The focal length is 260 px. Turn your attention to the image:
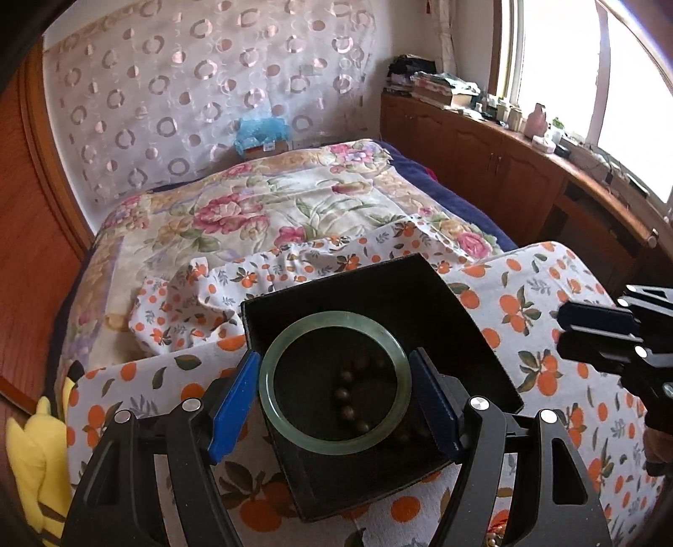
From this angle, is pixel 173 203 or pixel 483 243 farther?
pixel 173 203

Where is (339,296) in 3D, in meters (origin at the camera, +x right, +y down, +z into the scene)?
(0.002, 0.006, 0.169)

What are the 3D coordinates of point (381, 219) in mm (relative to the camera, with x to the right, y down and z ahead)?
(139, -205, 767)

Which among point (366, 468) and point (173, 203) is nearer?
point (366, 468)

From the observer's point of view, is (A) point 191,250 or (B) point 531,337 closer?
(B) point 531,337

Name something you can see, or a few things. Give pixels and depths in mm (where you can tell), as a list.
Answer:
- green bangle [334, 382]
- black tray [458, 328]: 150 mm

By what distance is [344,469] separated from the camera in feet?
0.434

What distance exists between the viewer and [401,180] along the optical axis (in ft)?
3.194

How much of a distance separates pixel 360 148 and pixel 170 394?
128.0cm

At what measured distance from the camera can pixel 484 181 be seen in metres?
1.194

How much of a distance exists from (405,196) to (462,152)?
773 millimetres

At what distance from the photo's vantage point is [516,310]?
21.1 cm

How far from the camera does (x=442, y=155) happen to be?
4.643 feet

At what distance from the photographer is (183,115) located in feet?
3.898

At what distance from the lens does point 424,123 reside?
55.56 inches

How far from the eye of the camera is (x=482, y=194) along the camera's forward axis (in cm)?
124.7

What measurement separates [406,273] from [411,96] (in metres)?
1.906

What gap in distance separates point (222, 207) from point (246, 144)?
2.973 ft
